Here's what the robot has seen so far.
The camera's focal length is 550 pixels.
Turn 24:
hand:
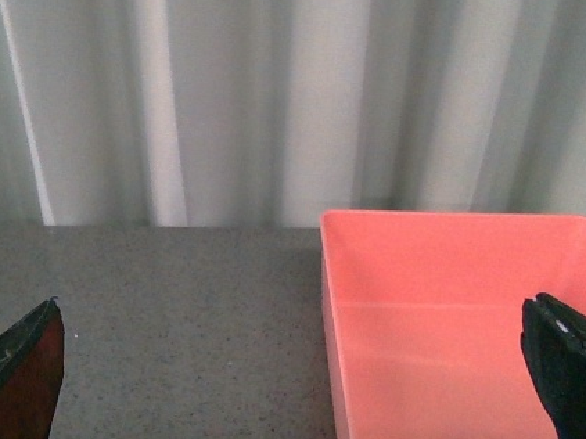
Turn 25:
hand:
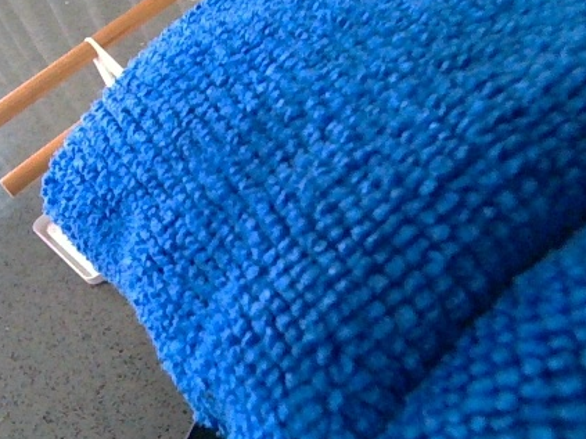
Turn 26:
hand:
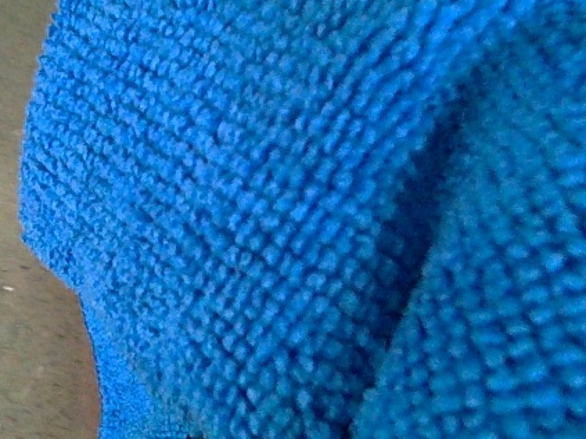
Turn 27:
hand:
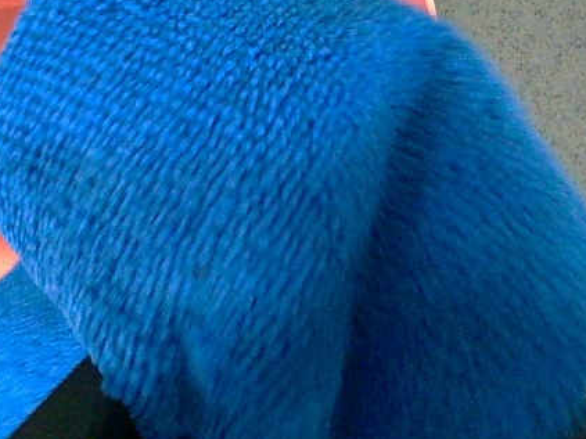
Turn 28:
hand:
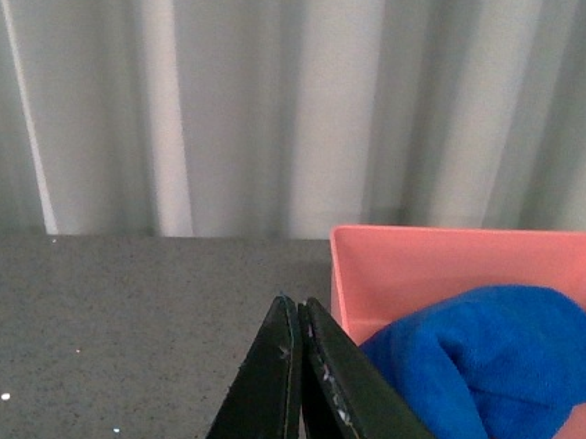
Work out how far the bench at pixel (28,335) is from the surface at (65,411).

105 millimeters or so.

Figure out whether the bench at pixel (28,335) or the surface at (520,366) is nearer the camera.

The surface at (520,366) sits closer.

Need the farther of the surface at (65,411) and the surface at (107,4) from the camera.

The farther one is the surface at (107,4).

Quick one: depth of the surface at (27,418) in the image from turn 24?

Looks like 83 millimeters.

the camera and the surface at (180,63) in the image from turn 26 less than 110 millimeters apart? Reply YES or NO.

YES

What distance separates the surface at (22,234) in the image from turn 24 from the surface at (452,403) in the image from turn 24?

Looks like 502 millimeters.

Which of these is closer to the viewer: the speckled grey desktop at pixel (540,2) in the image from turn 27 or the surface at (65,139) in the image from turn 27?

Looks like the surface at (65,139) in the image from turn 27.

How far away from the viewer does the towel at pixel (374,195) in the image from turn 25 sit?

Maybe 62 millimeters.

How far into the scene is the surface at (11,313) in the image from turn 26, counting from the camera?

Approximately 342 millimeters.

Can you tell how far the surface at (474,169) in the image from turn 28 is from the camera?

611 millimeters.

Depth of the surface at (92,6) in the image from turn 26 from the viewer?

Somewhere near 77 millimeters.

